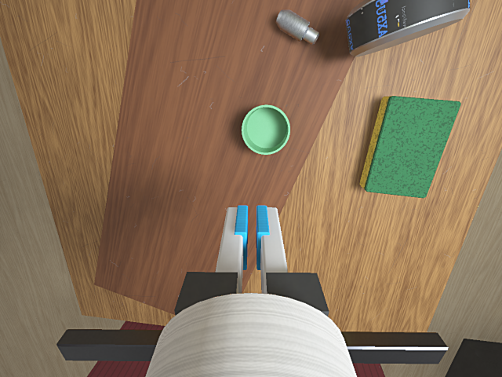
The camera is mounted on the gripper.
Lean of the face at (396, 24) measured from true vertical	61°
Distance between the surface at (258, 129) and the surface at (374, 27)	0.142 meters
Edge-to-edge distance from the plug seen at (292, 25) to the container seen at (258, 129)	0.067 meters
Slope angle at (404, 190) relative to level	0°
